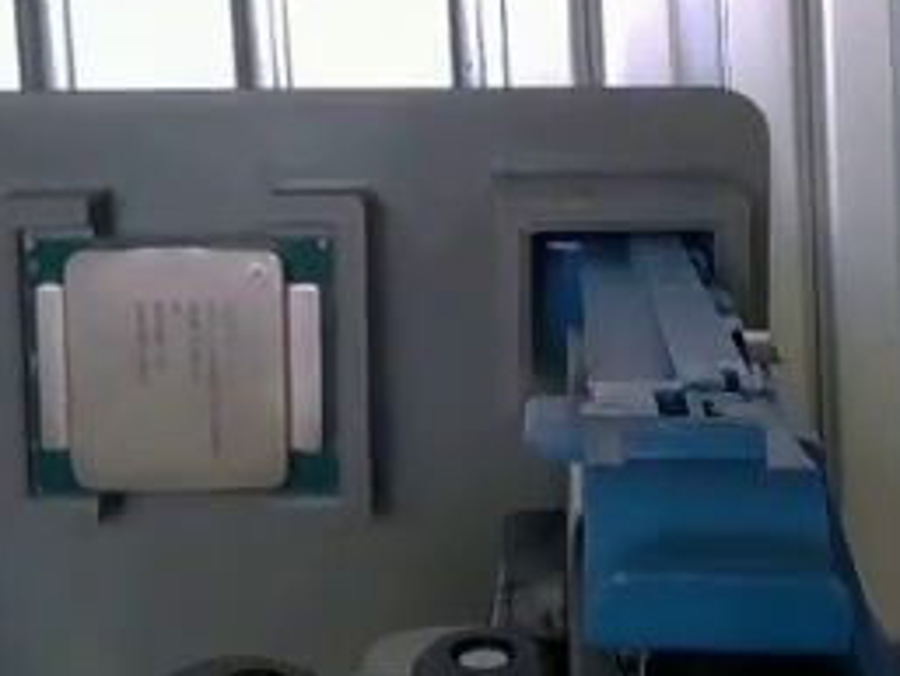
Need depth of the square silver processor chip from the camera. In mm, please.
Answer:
235mm
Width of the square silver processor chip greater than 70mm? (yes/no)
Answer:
No
